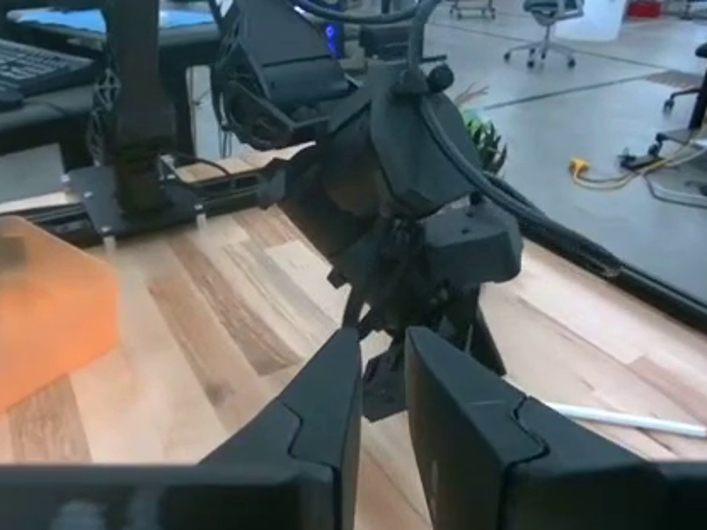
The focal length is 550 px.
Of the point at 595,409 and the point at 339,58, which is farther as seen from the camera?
the point at 595,409

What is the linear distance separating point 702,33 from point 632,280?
632.3 cm

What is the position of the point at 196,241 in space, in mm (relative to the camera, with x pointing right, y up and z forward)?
(-178, 27, 620)

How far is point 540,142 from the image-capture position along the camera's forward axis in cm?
338.6

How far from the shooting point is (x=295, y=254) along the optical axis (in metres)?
0.60

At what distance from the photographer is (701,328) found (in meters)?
0.50

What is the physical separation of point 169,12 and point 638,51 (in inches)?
208.06

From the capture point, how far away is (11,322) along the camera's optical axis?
0.48m

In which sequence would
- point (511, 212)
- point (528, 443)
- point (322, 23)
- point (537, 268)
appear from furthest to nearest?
point (537, 268) → point (322, 23) → point (511, 212) → point (528, 443)

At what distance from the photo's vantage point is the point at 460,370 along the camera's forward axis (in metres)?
0.09

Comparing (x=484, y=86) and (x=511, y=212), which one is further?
(x=484, y=86)

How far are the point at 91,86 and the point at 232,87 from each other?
2.417ft

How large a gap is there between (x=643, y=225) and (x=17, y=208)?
2.53m

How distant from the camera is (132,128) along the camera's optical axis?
1.845 ft

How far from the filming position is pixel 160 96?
55.8 centimetres

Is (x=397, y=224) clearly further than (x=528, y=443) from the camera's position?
Yes

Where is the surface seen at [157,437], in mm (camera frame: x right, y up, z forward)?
(-137, -120, 382)

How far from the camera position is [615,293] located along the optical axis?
54.5 centimetres

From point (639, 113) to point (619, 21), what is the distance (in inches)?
74.11

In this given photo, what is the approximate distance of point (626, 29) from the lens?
5.80 m

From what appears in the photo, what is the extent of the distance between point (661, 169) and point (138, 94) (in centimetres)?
317.0

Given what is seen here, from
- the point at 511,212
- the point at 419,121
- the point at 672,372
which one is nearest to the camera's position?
the point at 419,121

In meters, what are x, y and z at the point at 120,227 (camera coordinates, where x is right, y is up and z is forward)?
(-0.259, 0.042, 0.599)
